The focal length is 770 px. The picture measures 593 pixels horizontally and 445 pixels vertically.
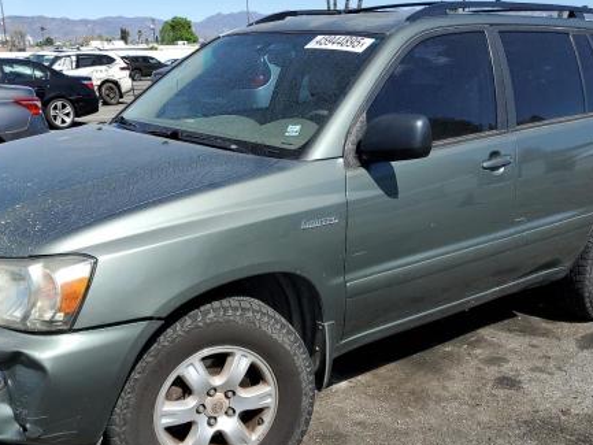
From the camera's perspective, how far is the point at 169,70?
14.2 feet

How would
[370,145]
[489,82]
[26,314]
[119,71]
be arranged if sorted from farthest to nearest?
[119,71]
[489,82]
[370,145]
[26,314]

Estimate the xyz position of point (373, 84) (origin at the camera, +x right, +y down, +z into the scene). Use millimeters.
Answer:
(317, -574, 3249)

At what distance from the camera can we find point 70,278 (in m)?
2.38

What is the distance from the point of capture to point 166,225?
2.57 meters

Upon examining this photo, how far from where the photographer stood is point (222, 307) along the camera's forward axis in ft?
9.01

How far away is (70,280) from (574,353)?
3084 mm

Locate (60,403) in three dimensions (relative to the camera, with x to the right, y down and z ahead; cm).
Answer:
(-74, 57, 238)

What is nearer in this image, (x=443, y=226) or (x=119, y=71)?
(x=443, y=226)

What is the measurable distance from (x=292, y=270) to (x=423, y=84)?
3.75ft

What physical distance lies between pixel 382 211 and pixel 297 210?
1.47ft

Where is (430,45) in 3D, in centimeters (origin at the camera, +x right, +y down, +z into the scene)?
(60, -80, 355)

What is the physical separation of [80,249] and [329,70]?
1.48 meters

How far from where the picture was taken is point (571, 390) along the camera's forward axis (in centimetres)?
390

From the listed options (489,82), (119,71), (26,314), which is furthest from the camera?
(119,71)

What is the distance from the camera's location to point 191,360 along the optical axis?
2.67 m

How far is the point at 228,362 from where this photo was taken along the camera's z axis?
2.79 metres

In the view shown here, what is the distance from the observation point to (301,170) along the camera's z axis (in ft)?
9.75

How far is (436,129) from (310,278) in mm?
986

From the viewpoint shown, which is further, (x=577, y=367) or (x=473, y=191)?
(x=577, y=367)

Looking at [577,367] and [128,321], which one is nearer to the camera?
[128,321]

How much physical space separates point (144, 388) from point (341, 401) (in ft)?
4.56

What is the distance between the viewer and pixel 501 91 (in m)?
3.81
